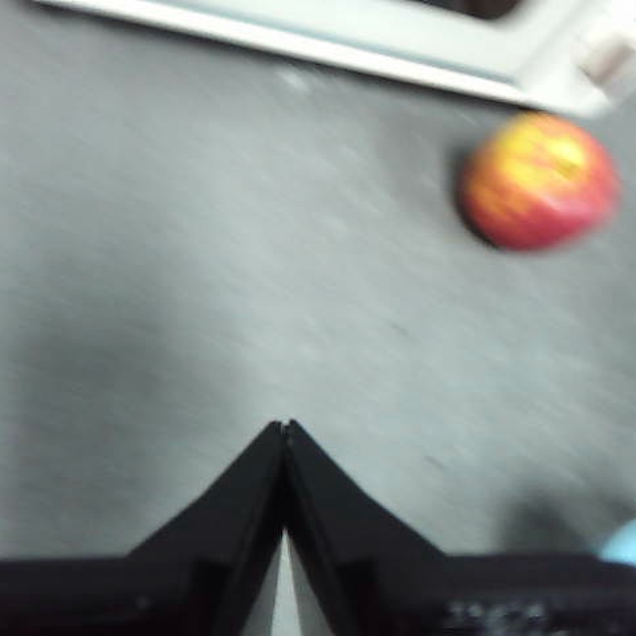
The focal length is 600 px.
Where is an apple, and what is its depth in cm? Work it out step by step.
Location: (538, 180)
Edge pixels: (494, 135), (579, 236)
Apparent span = √((579 − 494)² + (236 − 135)²) = 132 px
Physical span ≈ 7.3 cm
Depth = focal length × physical span ÷ apparent span = 600 × 7.3 ÷ 132 = 33.2 cm
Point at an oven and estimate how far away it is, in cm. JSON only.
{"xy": [406, 47], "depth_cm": 35.0}
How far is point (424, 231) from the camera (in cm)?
35.1
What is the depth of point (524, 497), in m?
0.30
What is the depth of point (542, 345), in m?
0.35
